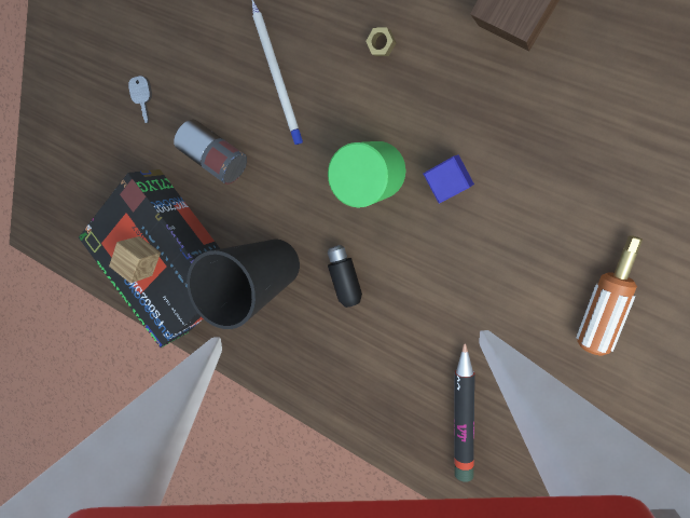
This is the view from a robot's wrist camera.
Please estimate how far the nut @ column 373, row 40 lies from the cube @ column 514, row 18. No need to be exact. Tell me briefly. Answer: Just about 0.11 m.
Which has the larger distance to the camera, the block @ column 449, row 178 or the cube @ column 514, row 18? Tell me briefly. Answer: I think the block.
If you measured from the camera, would the plug @ column 344, row 276 or the spot at pixel column 141, row 476 be closer? Tell me briefly. Answer: The spot at pixel column 141, row 476 is the nearer one.
The cup @ column 230, row 285 vs the screwdriver @ column 609, row 304: is the first one nearer the camera? Answer: No
Camera distance of the nut @ column 373, row 40? No need to be exact. Tell me briefly. Answer: 0.39 m.
Estimate the camera's range to the marker @ column 464, row 418. No need to be exact. Tell me briefly. Answer: I'd estimate 0.42 m.
Depth of the cylinder @ column 366, row 173 from the viewer? No need to be exact. Tell me briefly. Answer: Somewhere near 0.37 m.
